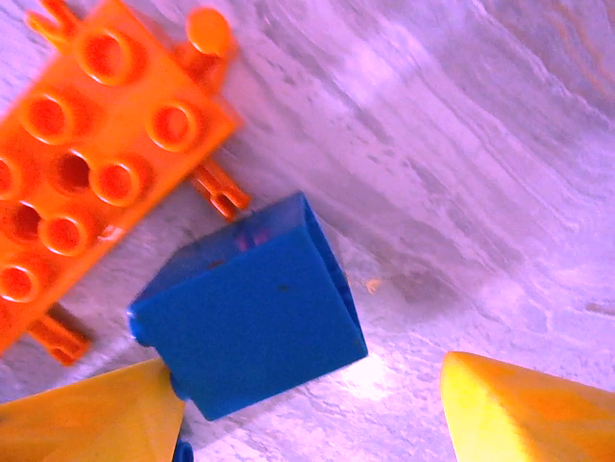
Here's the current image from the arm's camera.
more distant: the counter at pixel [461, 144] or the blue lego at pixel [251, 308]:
The counter
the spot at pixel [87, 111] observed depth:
72 mm
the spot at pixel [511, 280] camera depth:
107 mm
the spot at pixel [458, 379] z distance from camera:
83 mm
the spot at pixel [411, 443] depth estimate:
125 mm
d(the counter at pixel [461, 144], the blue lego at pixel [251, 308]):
66 mm
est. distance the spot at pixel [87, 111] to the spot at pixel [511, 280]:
113 mm
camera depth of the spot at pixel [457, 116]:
93 mm
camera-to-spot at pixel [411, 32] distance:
87 mm
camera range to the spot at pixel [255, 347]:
74 mm
